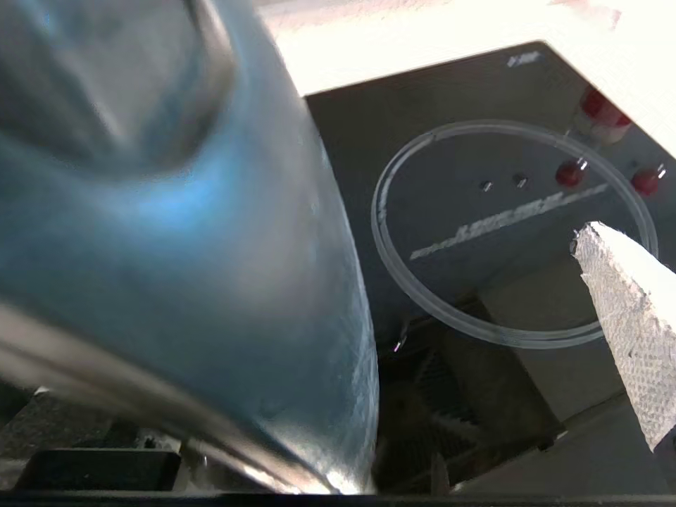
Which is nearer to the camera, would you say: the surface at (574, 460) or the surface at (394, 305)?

the surface at (574, 460)

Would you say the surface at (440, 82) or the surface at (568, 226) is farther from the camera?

the surface at (440, 82)

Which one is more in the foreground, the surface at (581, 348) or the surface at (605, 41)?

the surface at (581, 348)

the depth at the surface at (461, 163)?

approx. 335 millimetres

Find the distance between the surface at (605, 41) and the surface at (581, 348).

approx. 352 millimetres

